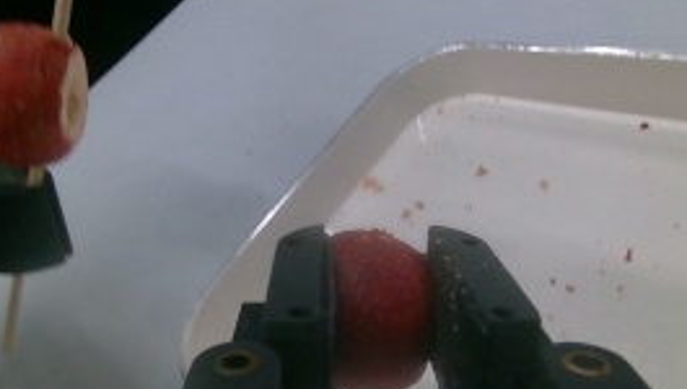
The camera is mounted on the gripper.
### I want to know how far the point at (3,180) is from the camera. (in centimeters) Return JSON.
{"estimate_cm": 13.6}

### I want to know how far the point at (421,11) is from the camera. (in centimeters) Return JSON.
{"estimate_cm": 27.4}

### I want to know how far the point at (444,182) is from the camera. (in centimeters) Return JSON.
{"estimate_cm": 18.7}

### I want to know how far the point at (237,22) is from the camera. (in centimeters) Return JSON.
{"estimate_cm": 38.3}

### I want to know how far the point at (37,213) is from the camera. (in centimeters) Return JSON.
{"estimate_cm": 13.3}

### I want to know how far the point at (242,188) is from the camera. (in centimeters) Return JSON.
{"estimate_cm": 25.0}

